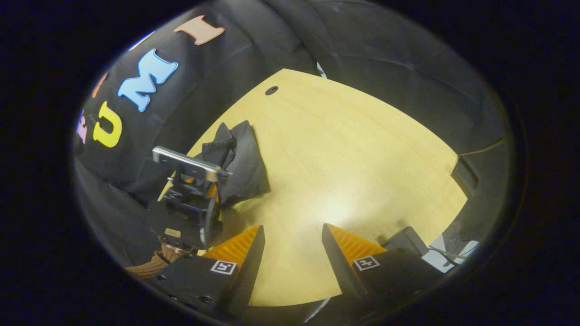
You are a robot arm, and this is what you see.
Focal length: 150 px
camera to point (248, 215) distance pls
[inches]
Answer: about 11.4 inches
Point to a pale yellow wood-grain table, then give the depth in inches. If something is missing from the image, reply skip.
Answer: (353, 154), 9.3 inches
